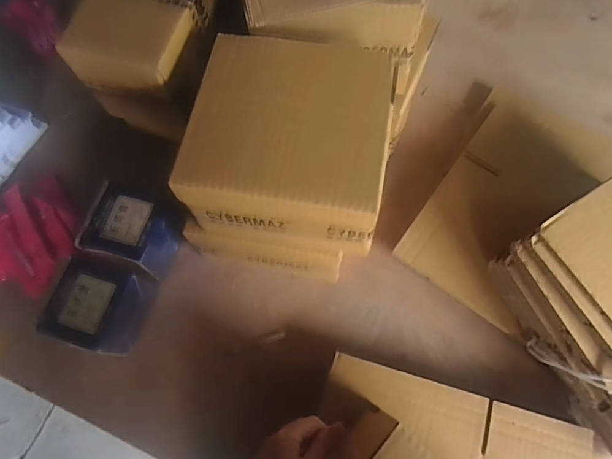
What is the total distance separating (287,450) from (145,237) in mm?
331

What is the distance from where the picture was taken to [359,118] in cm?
41.6

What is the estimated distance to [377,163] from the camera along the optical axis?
1.304 feet

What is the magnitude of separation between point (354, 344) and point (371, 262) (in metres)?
0.124

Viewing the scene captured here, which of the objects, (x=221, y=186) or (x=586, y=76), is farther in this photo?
(x=586, y=76)

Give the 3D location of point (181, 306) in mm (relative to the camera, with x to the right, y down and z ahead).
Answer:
(-187, 115, 618)

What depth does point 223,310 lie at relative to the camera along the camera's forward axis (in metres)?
0.624

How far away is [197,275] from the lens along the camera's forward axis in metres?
0.632

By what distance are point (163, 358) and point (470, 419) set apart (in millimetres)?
424

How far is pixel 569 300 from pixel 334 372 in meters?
0.309

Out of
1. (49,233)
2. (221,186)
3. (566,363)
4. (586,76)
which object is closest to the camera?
(221,186)

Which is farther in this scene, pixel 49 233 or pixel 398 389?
pixel 49 233

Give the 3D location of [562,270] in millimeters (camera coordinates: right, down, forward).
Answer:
(319, 52, 513)

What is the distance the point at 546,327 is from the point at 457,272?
5.18 inches

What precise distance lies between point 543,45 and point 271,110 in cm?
63.1

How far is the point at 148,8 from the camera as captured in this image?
0.487 meters

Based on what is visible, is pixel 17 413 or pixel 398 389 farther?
pixel 17 413

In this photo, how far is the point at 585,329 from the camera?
1.647 feet

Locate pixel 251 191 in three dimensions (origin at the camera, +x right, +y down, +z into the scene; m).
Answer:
(-0.052, -0.036, 0.393)

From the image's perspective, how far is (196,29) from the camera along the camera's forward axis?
520 millimetres

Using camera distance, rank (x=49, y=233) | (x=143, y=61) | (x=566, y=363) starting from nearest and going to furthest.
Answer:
(x=143, y=61) → (x=566, y=363) → (x=49, y=233)

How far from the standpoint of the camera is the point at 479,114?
2.305 feet

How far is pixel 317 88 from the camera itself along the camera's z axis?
426 millimetres
